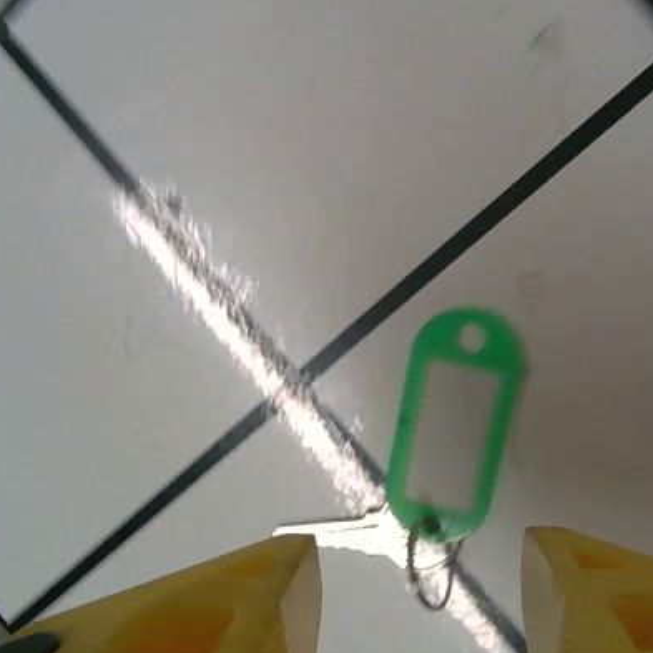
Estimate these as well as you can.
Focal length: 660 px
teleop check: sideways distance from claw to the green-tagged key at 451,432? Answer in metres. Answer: 0.007m right
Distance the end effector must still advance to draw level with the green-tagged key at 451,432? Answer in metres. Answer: Roughly 0.043m
